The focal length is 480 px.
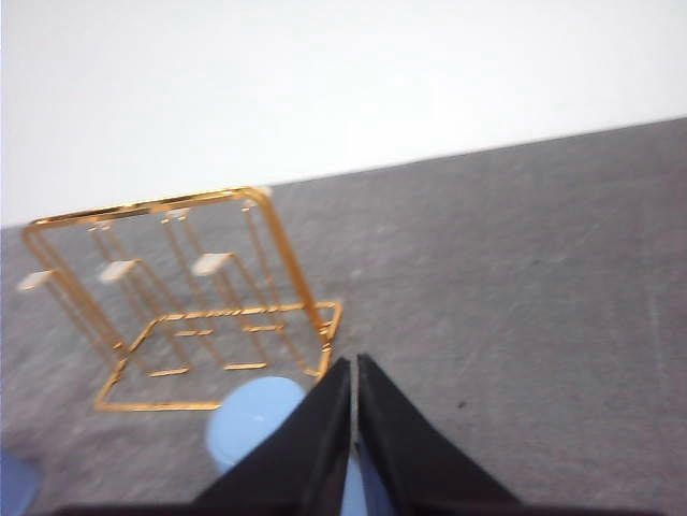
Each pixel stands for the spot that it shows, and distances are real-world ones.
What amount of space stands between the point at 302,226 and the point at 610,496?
46.9 cm

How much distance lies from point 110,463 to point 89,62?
61.6cm

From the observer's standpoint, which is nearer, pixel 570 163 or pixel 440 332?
pixel 440 332

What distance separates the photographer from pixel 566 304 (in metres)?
0.418

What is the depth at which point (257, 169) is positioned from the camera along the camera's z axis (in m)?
0.799

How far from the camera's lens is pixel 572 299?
422mm

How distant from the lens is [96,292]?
0.655 m

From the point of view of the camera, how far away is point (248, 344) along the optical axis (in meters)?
0.483

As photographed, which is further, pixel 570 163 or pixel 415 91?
pixel 415 91

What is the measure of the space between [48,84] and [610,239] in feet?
2.757

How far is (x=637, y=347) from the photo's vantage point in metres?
0.364

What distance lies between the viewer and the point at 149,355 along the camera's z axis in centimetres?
50.9

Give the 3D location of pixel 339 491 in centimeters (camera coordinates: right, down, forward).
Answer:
(-0.3, 4.6, 9.6)

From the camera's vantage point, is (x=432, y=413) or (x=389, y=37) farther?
(x=389, y=37)

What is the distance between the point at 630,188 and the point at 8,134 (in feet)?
3.189

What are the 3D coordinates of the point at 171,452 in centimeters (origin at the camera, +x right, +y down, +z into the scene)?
(-14.8, 15.9, 39.7)

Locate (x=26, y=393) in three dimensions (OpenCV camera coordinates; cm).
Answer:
(-34.2, 14.4, 50.9)

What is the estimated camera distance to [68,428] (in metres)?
0.450

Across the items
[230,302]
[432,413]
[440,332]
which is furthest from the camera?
[230,302]

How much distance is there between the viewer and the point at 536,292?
44.0 cm

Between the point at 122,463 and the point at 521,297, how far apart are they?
1.206 feet

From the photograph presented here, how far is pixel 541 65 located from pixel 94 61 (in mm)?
650

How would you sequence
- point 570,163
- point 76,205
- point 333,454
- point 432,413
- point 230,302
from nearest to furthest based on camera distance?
point 333,454 < point 432,413 < point 230,302 < point 570,163 < point 76,205
